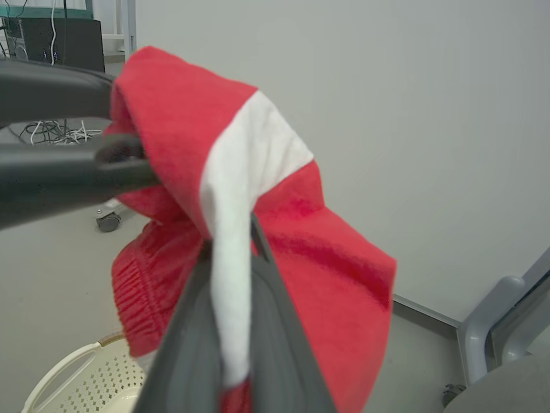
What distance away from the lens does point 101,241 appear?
0.740 metres

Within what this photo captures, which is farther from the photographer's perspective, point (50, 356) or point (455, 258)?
point (455, 258)

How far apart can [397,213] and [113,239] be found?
0.741m

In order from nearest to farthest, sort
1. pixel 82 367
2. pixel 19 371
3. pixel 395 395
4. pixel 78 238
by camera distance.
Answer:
1. pixel 82 367
2. pixel 19 371
3. pixel 395 395
4. pixel 78 238

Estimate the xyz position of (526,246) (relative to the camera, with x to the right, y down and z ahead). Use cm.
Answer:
(46.2, 7.4, 55.8)

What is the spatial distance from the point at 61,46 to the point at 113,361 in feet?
5.944

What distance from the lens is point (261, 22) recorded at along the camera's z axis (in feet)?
1.781

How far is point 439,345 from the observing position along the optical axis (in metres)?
0.712

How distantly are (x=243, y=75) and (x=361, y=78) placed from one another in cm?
24.5

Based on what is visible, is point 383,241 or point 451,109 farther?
point 383,241

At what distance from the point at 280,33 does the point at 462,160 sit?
0.409 m

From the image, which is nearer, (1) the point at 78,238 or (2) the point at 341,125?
(2) the point at 341,125

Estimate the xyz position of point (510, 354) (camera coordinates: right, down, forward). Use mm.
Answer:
(502, 316, 635)

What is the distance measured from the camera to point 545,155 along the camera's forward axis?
48.6 centimetres

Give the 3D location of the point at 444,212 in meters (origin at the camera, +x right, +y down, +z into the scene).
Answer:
(0.328, 0.012, 0.584)

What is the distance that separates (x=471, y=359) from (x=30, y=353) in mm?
888

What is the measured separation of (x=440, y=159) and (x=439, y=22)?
0.737 feet

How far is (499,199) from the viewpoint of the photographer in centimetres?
53.9

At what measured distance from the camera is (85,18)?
1573 mm

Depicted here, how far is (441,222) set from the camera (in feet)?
1.951

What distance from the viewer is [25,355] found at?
0.462 meters

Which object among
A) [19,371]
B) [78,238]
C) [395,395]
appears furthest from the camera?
[78,238]

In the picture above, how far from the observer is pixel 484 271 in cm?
60.7
